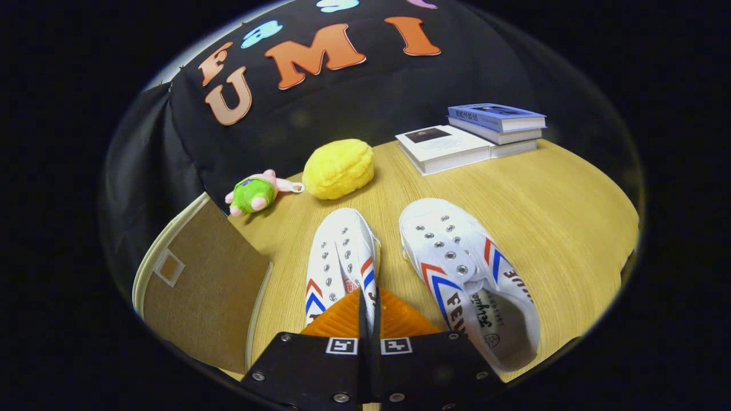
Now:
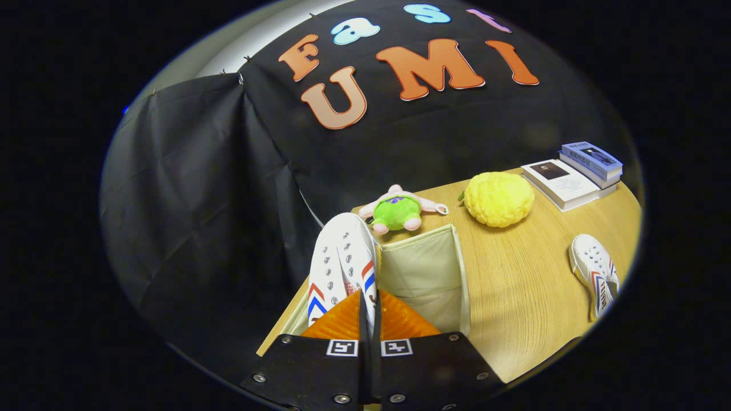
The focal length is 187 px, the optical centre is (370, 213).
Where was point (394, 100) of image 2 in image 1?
[275, 90]
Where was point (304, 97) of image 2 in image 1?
[207, 99]
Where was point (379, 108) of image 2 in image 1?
[261, 100]
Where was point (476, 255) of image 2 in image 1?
[297, 230]
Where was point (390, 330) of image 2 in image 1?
on the gripper
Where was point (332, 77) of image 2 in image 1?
[228, 79]
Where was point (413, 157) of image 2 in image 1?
[291, 142]
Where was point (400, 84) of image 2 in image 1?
[279, 75]
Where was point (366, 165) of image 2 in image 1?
[252, 155]
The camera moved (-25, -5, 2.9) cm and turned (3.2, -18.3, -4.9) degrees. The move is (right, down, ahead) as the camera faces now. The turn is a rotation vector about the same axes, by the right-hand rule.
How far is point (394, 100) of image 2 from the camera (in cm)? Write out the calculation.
In image 1: (275, 90)
Lens distortion: too large to triangulate
Depth by eye ≈ 61.3 cm
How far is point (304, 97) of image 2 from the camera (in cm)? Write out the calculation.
In image 1: (207, 99)
Lens distortion: too large to triangulate
Depth by eye ≈ 70.0 cm
